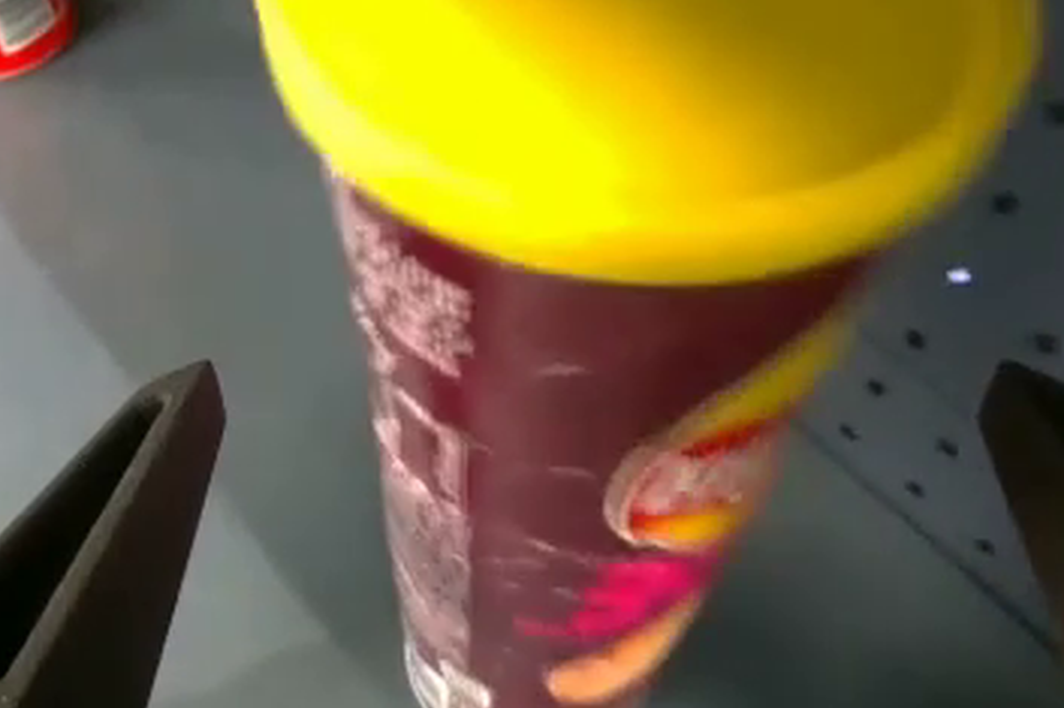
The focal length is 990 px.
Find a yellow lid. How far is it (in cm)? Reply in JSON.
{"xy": [661, 85], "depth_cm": 7.9}
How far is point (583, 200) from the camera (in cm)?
7.5
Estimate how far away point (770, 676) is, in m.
0.269
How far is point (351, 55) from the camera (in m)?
0.082
